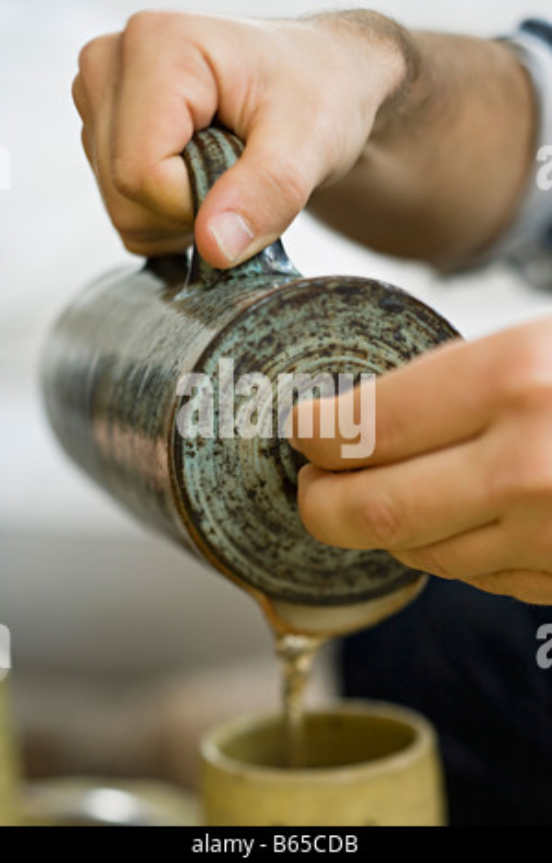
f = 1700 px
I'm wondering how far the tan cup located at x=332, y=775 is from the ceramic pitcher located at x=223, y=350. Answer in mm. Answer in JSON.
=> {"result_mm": 169}
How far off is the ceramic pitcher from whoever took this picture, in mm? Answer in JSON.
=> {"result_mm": 499}
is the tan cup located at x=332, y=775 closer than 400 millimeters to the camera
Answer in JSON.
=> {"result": false}
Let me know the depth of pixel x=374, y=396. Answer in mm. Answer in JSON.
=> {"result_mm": 459}
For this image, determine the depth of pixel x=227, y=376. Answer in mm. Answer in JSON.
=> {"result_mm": 499}
